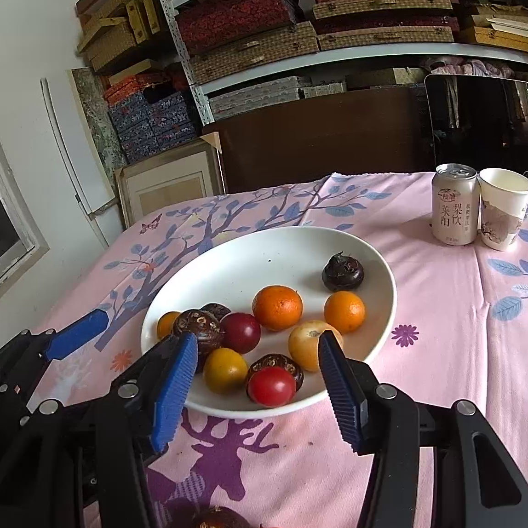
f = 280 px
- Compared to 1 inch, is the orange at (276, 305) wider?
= yes
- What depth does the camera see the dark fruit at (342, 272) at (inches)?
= 10.8
